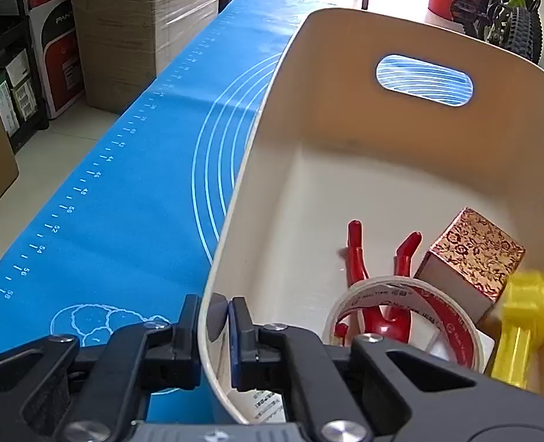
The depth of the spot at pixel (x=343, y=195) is 314 millimeters.
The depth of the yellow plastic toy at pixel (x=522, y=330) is 209 millimeters.
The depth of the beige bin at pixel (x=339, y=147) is 341 millimeters.
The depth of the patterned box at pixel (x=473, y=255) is 239 millimeters.
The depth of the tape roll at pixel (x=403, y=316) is 222 millimeters.
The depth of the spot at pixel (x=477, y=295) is 224 millimeters.
